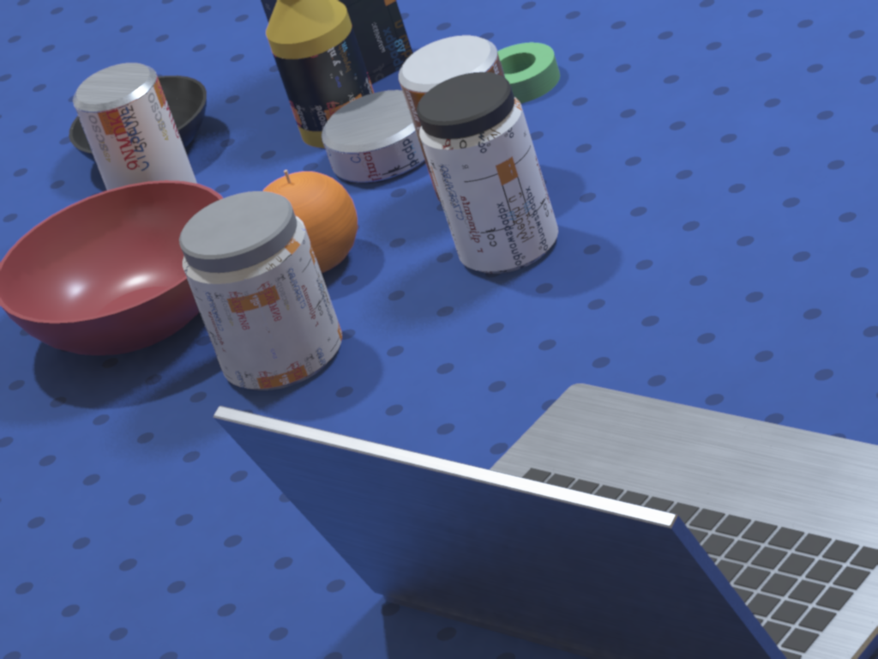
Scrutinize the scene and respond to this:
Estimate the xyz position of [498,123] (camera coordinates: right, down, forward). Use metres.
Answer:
(0.041, -0.141, 2.103)

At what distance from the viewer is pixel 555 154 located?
227.8cm

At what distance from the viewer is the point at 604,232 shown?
2.168m

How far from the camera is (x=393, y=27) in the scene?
2440 millimetres

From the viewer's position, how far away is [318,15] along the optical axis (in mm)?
2334

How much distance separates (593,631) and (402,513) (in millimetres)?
128

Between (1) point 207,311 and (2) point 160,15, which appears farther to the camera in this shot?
(2) point 160,15

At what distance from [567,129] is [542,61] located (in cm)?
8.4

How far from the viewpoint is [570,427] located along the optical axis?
77.22 inches

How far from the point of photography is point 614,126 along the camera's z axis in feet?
7.509

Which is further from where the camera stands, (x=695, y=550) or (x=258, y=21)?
(x=258, y=21)

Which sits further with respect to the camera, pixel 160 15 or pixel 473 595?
pixel 160 15

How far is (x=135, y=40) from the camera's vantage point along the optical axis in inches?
103.80

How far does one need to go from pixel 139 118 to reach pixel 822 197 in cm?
51.8

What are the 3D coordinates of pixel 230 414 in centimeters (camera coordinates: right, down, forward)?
(-11.9, 4.8, 173.8)

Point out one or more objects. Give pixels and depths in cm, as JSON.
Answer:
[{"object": "can", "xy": [130, 127], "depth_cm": 228.3}, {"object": "bowl", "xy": [106, 269], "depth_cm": 228.8}]

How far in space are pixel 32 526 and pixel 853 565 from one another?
590 mm

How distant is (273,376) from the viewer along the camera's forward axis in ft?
6.902
